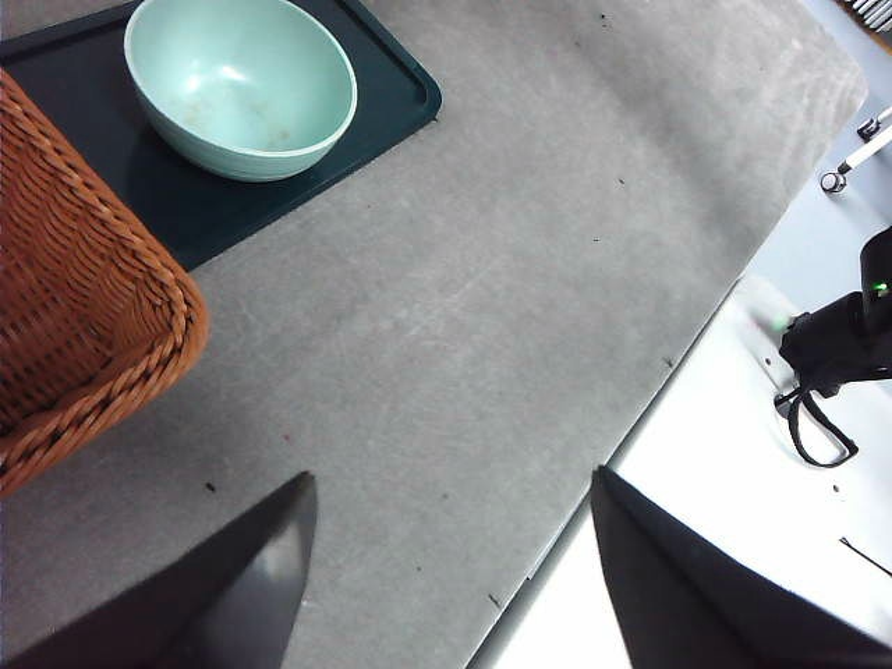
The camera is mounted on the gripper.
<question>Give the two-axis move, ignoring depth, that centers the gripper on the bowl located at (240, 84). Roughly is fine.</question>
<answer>Move the gripper 14 cm to the left and 8 cm up.</answer>
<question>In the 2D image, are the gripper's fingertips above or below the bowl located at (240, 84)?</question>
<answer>In the 2D image, the gripper's fingertips are below the bowl located at (240, 84).</answer>
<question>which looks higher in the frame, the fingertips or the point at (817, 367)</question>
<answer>The point at (817, 367) is higher in the frame.</answer>
